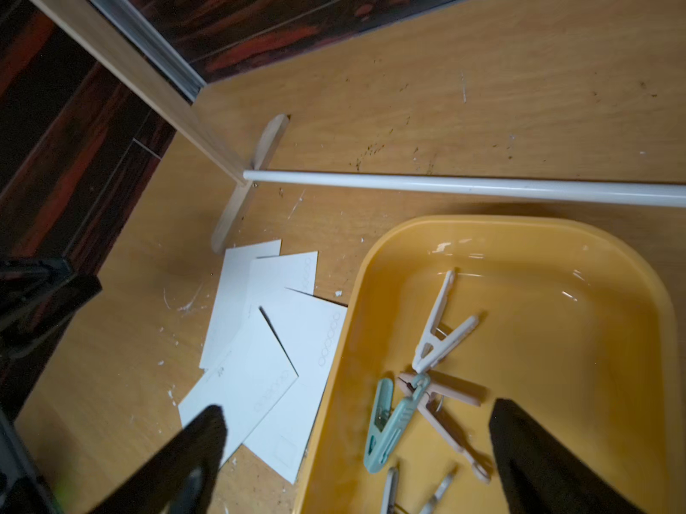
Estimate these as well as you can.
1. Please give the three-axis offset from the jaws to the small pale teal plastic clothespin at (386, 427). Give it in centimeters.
2 cm right; 10 cm down; 7 cm forward
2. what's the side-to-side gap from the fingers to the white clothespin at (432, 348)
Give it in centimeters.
6 cm right
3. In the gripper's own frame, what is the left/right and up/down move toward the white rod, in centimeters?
19 cm right; 4 cm up
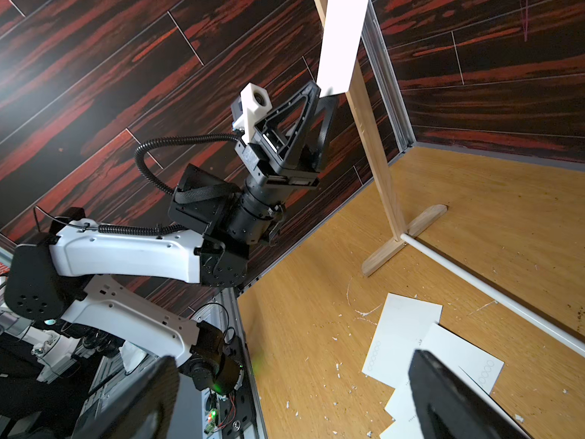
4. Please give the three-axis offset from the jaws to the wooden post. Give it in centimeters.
9 cm right; 7 cm up; 33 cm forward
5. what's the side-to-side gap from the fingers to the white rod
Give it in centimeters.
34 cm right
